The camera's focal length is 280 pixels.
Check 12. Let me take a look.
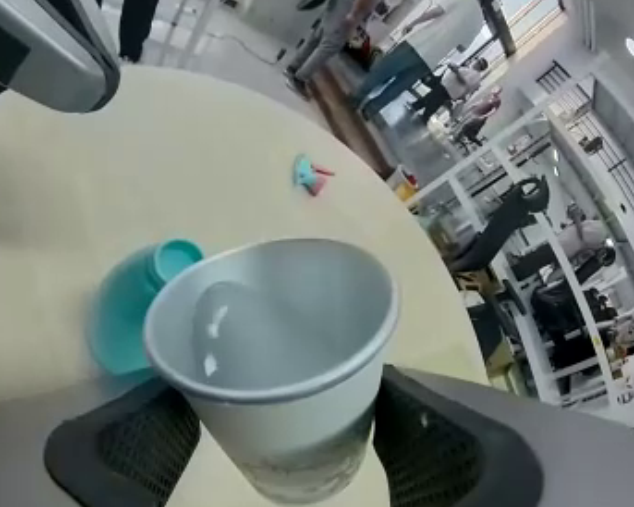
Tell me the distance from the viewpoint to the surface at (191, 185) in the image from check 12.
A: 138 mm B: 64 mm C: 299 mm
C
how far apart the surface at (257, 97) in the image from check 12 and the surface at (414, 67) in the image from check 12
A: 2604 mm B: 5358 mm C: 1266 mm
A
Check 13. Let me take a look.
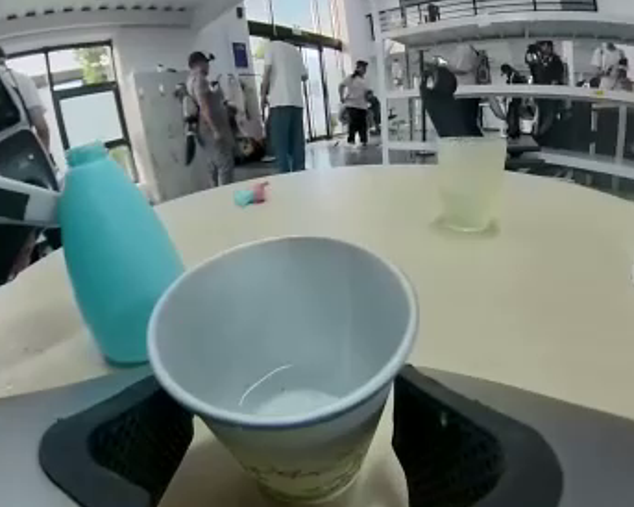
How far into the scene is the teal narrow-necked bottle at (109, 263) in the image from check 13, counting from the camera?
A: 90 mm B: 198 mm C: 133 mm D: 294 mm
C
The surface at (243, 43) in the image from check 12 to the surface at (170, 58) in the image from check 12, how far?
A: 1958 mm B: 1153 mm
B
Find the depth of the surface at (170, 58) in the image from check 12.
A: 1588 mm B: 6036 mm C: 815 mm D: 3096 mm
A
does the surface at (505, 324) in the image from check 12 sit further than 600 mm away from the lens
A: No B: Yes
B
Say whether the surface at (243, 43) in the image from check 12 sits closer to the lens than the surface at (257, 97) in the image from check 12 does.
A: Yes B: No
B
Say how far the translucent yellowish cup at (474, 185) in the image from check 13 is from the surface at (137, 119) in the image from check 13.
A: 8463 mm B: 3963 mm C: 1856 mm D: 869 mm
B
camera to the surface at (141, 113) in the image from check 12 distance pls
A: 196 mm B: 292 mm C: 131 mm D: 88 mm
B
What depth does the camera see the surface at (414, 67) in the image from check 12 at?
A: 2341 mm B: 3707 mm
A
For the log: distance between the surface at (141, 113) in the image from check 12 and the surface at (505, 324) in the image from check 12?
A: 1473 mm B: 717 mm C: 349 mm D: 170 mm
A
